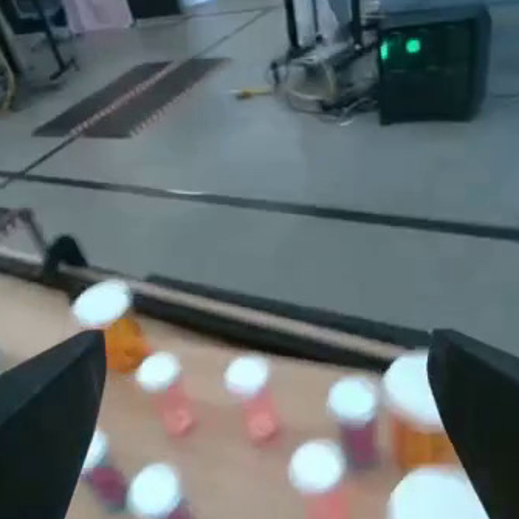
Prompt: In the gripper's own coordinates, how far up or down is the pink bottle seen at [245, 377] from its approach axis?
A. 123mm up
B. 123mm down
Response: B.

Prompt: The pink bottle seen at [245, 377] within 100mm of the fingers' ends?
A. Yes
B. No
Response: B.

